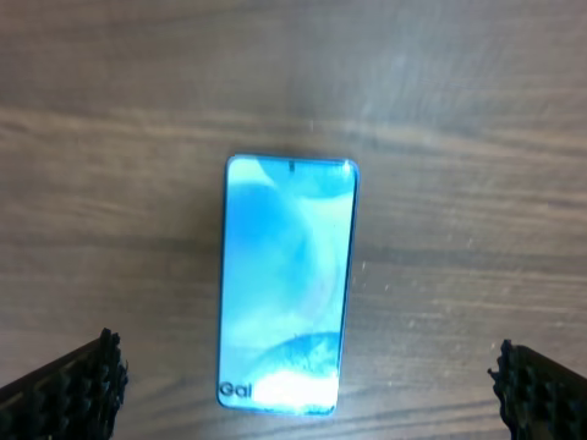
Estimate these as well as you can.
Question: Please estimate how far pixel (94, 345) lies from pixel (234, 58). (Unit: mm)
Answer: 178 millimetres

Question: How far is pixel (144, 106) from me, looking through this camera, in mm?
Answer: 228 millimetres

Question: Which has more distance from the camera: pixel (181, 43) or pixel (1, 353)?
Answer: pixel (1, 353)

